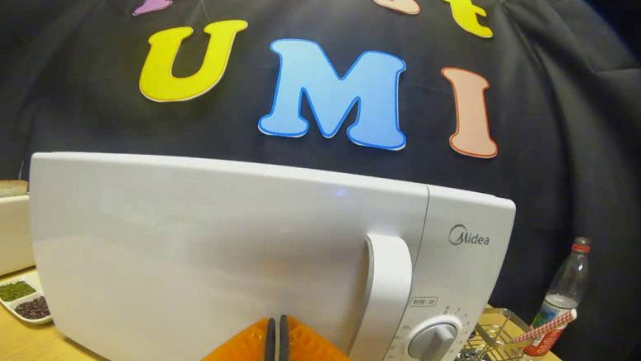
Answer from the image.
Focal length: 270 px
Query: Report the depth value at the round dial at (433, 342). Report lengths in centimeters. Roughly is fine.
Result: Somewhere near 12 cm.
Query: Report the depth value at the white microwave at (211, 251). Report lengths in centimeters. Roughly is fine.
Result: Somewhere near 13 cm.
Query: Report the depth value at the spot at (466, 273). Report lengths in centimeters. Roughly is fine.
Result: Somewhere near 13 cm.
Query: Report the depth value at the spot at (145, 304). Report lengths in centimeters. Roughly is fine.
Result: Somewhere near 13 cm.
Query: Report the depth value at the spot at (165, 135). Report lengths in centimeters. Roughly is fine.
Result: Somewhere near 54 cm.
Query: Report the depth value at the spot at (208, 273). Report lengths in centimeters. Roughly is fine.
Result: Somewhere near 13 cm.
